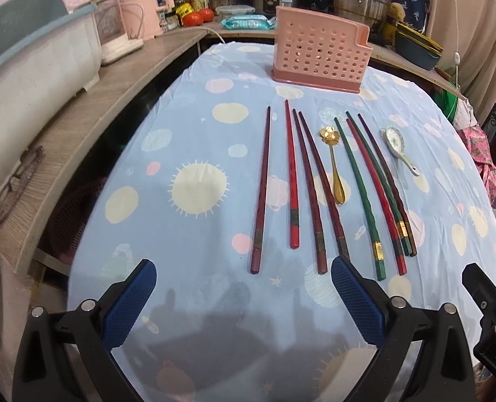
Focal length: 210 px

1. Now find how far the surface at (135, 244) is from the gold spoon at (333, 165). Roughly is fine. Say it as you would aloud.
twenty-four centimetres
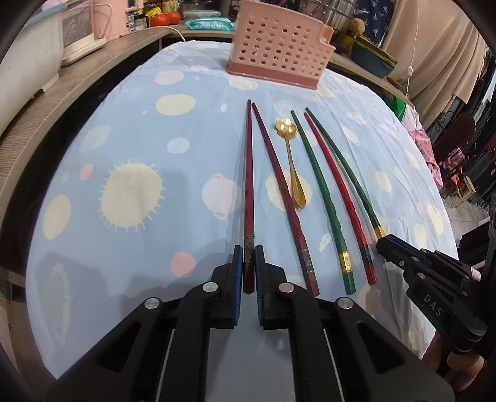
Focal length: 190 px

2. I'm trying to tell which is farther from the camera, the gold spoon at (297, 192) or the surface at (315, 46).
the surface at (315, 46)
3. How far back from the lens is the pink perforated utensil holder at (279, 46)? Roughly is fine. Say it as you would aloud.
twenty-four centimetres
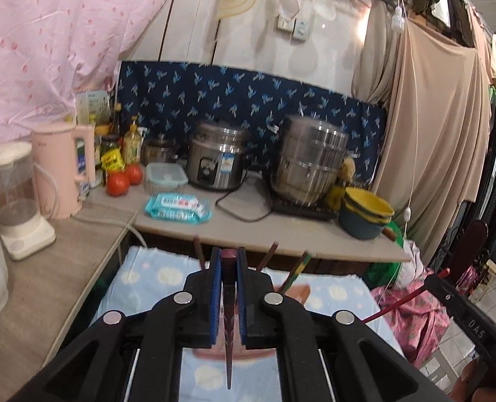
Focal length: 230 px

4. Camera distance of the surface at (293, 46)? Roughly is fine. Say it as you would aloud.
one hundred one centimetres
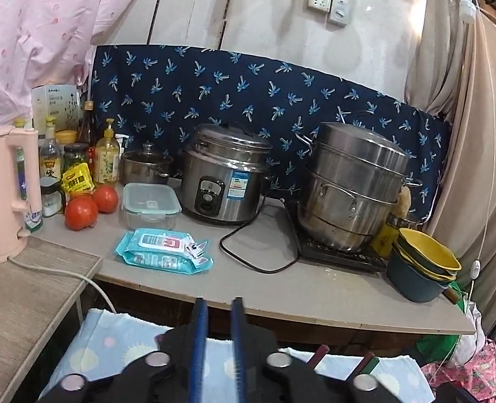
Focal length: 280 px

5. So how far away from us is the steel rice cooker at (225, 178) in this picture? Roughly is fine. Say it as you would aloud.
seventy-three centimetres
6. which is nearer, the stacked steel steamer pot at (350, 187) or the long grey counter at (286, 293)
the long grey counter
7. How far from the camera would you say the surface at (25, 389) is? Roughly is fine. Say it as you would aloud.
twenty-two centimetres
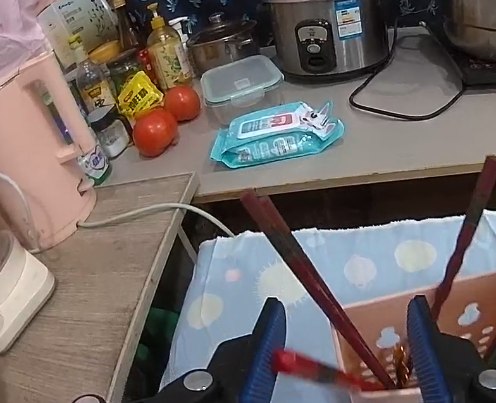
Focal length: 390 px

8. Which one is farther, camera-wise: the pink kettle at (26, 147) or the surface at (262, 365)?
the pink kettle at (26, 147)
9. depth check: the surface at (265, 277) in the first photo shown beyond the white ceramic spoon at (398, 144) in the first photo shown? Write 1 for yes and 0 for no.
0
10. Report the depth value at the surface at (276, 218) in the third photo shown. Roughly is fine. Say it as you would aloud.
eighty-four centimetres
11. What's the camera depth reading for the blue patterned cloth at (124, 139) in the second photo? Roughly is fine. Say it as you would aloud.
seventeen centimetres
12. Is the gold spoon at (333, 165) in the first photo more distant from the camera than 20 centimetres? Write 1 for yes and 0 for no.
1
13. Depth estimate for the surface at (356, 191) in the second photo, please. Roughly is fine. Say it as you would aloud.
nineteen centimetres
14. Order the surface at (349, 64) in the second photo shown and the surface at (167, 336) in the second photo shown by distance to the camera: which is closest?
the surface at (167, 336) in the second photo shown
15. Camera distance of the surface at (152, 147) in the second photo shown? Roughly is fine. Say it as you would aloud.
seventeen centimetres
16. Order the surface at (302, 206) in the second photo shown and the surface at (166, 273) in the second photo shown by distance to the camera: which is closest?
the surface at (166, 273) in the second photo shown
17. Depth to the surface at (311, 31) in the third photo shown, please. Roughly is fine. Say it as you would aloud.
ninety-eight centimetres
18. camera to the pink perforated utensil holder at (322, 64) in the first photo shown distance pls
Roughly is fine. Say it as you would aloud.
thirty-one centimetres
